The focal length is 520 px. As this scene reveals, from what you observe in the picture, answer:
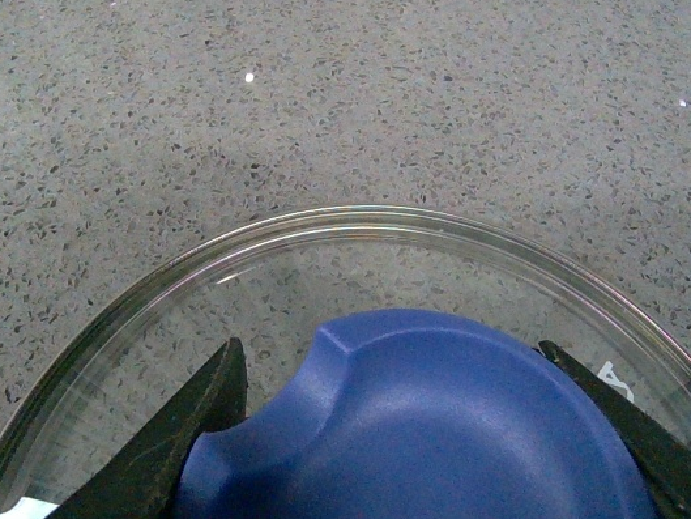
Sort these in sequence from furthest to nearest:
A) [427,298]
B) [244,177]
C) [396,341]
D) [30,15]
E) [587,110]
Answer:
[30,15]
[587,110]
[244,177]
[427,298]
[396,341]

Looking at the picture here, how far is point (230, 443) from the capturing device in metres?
0.07

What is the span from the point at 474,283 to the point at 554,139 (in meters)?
0.07

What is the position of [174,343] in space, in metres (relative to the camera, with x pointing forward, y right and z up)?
(0.128, -0.042, -0.021)

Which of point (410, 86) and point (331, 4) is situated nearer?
point (410, 86)

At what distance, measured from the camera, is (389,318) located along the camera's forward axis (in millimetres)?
77

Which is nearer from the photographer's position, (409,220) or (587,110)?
(409,220)

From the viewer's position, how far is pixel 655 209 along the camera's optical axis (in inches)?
6.31

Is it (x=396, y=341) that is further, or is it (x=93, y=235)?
(x=93, y=235)

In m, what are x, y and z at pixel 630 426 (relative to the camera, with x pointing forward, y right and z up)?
(0.076, 0.041, -0.024)

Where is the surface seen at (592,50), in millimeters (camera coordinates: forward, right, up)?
(206, 98, 83)

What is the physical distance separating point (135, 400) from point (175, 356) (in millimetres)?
13

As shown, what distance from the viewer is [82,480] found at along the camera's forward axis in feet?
0.36

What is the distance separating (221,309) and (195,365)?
0.02 m

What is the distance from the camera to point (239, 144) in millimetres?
171

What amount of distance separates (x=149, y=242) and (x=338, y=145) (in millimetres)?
67

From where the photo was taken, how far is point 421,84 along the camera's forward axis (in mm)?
191

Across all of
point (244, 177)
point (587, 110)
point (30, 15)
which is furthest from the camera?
point (30, 15)

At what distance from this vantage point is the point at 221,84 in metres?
0.19

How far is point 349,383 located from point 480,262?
0.267ft

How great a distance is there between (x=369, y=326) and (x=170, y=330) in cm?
7.2

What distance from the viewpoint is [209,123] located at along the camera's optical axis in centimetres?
17.7

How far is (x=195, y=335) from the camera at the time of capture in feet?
0.43
